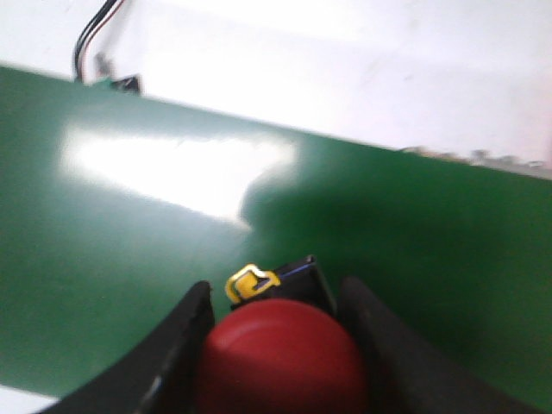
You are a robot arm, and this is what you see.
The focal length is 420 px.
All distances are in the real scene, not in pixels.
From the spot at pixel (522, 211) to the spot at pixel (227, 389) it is 182 millimetres.
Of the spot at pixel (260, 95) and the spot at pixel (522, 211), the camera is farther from the spot at pixel (260, 95).
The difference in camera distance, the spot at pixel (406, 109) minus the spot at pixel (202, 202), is 70 millimetres.
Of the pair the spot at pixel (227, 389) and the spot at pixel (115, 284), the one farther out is the spot at pixel (115, 284).
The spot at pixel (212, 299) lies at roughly 208 millimetres from the camera.
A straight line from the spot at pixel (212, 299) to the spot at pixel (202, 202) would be 48 millimetres long.
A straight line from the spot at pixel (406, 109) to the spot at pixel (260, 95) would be 98 millimetres long.
